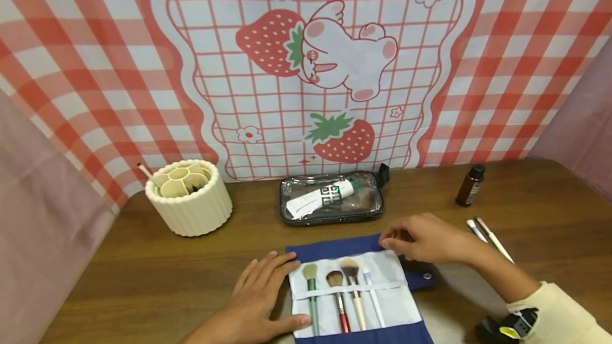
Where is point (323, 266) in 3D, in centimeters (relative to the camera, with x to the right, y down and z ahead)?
(3.0, 17.6, 47.7)

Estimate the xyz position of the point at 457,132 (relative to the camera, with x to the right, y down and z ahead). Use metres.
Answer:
(0.336, -0.096, 0.622)

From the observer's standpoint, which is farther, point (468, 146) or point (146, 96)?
point (468, 146)

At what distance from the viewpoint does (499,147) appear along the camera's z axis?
650 millimetres

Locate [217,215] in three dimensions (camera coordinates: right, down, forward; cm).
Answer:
(-16.5, 9.2, 55.2)

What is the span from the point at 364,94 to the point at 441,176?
11.98 inches

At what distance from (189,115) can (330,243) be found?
364 millimetres

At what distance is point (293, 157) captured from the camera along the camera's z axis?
2.061ft

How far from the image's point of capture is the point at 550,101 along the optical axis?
57.2 cm

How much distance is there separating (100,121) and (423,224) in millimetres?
581

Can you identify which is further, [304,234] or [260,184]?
[260,184]

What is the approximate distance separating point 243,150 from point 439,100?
412 mm

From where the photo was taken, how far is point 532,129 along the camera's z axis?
620 mm

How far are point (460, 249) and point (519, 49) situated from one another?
0.422 m

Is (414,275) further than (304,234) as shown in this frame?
No

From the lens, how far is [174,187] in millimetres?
499

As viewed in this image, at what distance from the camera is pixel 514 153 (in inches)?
26.17

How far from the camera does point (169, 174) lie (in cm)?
52.2

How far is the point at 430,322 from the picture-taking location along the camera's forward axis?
1.299ft

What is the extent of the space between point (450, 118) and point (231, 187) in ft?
1.684

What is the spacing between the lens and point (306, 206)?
56.7 cm

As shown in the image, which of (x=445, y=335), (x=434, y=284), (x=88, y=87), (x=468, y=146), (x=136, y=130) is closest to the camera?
(x=445, y=335)

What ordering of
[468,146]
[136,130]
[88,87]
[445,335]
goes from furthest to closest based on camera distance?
1. [468,146]
2. [136,130]
3. [88,87]
4. [445,335]
